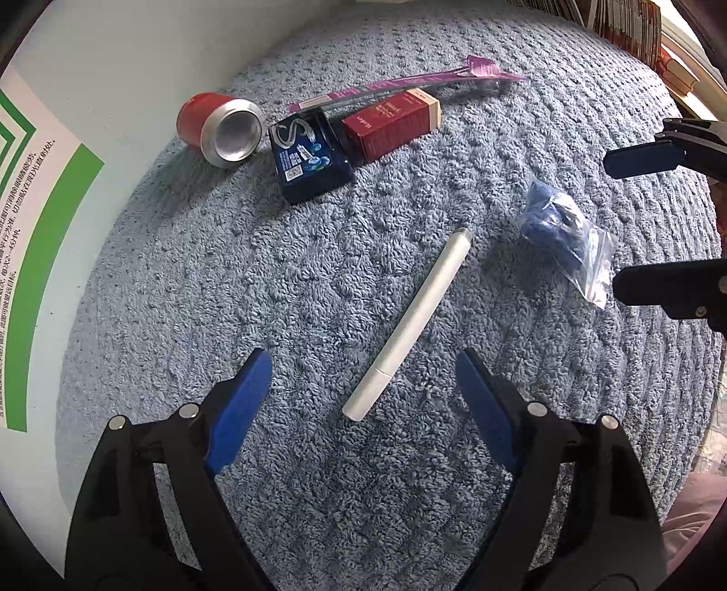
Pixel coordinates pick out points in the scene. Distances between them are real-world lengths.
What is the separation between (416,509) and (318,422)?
7.6 cm

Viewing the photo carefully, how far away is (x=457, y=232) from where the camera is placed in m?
0.159

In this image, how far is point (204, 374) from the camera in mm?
166

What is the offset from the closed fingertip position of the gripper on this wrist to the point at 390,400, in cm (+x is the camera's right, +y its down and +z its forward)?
(1.4, 2.7, 0.8)

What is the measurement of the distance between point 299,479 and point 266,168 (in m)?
0.233

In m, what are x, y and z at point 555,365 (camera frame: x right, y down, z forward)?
(0.106, 0.045, 0.124)

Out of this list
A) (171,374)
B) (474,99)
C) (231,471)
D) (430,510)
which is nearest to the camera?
(430,510)

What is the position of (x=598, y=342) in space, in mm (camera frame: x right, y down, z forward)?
(141, 35, 122)

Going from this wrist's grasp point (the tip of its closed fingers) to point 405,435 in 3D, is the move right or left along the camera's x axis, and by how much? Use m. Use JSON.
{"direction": "right", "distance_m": 0.022}

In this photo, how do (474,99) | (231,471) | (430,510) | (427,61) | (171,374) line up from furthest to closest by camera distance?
(427,61) > (474,99) > (171,374) > (231,471) > (430,510)

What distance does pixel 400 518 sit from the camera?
0.374 feet

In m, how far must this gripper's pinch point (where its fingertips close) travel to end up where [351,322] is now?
0.029

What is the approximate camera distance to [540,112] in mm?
181

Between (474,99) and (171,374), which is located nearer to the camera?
(171,374)

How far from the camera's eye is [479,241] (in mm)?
157

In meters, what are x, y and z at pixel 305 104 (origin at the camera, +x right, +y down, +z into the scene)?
(-0.047, -0.142, 0.185)

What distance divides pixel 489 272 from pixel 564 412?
0.309ft

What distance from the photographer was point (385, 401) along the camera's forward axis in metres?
0.139

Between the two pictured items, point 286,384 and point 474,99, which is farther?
point 474,99

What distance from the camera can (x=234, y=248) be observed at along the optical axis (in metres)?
0.194

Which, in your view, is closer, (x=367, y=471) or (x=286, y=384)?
(x=367, y=471)

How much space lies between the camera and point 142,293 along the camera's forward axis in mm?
207

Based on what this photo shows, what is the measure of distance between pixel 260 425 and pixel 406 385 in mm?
92

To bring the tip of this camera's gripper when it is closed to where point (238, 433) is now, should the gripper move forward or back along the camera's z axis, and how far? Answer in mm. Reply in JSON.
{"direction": "back", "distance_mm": 56}

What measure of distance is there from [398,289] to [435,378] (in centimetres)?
5.4

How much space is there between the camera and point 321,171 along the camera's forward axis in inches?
6.90

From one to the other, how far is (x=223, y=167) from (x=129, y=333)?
0.184 metres
